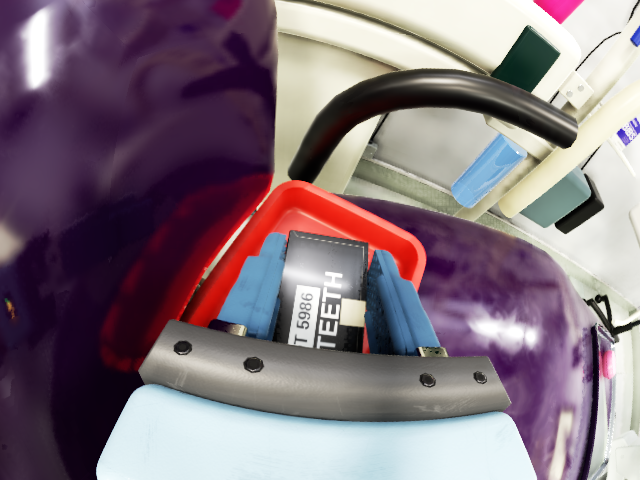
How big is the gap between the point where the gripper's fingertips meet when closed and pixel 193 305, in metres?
0.118

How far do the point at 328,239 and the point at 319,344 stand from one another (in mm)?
61

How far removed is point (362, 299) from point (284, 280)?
0.044 m

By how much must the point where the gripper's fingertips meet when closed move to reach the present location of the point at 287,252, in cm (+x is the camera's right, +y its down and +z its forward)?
(-2.2, -0.6, 0.0)

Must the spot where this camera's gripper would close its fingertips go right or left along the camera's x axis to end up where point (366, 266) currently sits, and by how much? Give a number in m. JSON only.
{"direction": "right", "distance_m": 0.023}

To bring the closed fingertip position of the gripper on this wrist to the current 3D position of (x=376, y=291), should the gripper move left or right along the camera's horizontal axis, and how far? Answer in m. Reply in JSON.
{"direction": "right", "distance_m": 0.024}

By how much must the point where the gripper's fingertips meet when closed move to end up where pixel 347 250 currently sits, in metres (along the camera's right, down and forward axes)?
(0.012, -0.007, 0.005)

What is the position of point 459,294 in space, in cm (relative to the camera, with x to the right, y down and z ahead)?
(15.5, 6.0, 26.7)

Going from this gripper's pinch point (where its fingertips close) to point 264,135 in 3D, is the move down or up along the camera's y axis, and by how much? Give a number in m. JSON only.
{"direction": "up", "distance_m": 0.091}

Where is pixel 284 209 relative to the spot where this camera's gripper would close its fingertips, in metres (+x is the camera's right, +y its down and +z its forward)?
(-0.042, -0.046, 0.133)

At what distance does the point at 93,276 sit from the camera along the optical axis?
91 millimetres

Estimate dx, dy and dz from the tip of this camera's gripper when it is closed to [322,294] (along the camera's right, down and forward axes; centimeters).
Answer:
(-0.3, 1.6, -0.9)

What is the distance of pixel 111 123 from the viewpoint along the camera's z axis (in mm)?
84

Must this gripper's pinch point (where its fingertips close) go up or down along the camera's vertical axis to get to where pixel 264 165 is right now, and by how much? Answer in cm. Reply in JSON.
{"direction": "up", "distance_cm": 7.1}

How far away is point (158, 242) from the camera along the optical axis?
0.131m

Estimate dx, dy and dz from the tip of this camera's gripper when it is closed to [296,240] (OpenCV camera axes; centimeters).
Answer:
(-1.8, -1.3, 0.4)

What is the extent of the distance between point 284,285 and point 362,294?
0.142 feet

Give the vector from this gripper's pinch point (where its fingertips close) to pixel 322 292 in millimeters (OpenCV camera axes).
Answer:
(-3, 15, -9)

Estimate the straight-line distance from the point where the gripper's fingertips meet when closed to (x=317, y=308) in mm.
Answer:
27

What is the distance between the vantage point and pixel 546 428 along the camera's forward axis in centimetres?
18.5
